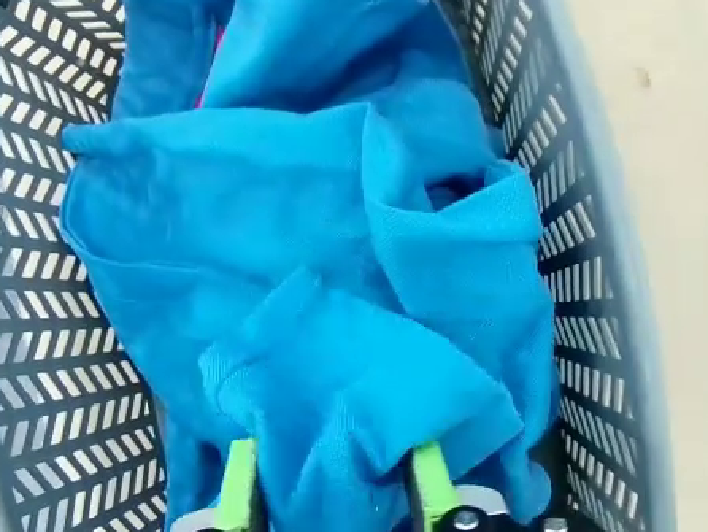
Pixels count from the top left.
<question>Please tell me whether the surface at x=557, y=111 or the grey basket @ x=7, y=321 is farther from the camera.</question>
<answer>the grey basket @ x=7, y=321</answer>
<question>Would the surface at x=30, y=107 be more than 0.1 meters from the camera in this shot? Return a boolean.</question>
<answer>true</answer>
